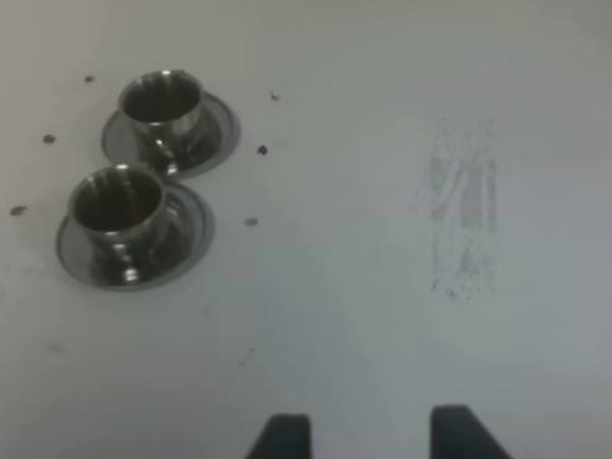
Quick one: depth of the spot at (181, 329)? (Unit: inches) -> 17.3
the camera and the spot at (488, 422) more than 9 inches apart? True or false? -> True.
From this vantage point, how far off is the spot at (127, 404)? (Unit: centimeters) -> 40.8
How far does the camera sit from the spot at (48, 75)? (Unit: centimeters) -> 61.7
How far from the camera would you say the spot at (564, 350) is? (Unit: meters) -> 0.409
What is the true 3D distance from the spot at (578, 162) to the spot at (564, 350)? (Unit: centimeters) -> 15.6
